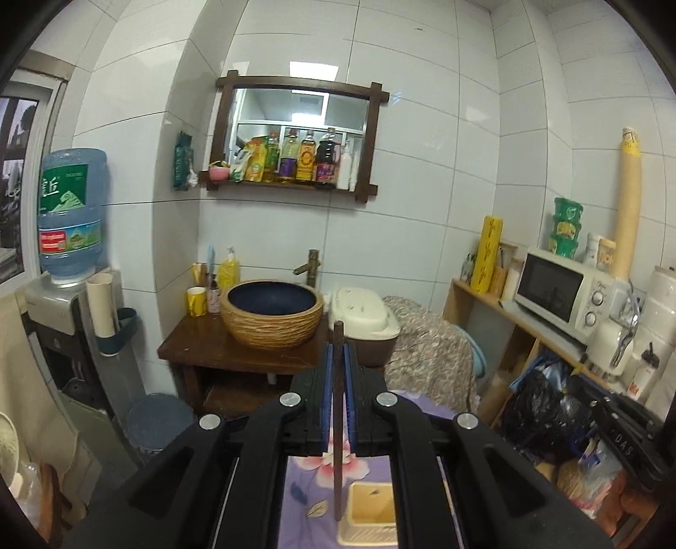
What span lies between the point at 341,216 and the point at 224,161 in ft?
1.901

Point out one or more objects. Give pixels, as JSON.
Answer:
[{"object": "brown chopstick", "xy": [337, 422]}]

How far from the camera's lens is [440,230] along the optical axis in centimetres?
119.7

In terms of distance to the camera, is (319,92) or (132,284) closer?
(132,284)

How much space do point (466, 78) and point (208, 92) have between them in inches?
50.64

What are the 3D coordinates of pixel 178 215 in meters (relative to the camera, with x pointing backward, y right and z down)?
(-0.817, -0.599, -0.258)

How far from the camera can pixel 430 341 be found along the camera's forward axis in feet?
2.739

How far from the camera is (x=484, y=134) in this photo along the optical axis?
1.055 m

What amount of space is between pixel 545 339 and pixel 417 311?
1.795ft

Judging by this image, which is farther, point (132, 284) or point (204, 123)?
point (204, 123)

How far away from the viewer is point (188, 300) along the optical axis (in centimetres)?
95.3

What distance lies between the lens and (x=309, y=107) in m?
0.938

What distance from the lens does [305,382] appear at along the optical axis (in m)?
0.089

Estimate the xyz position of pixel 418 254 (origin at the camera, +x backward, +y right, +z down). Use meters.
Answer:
(-1.220, 0.390, -0.145)

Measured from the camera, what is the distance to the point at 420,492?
1.63 inches

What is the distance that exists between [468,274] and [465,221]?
0.911 ft

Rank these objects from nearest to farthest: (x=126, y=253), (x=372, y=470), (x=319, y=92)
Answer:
(x=372, y=470), (x=126, y=253), (x=319, y=92)

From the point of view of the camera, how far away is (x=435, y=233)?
1197 millimetres
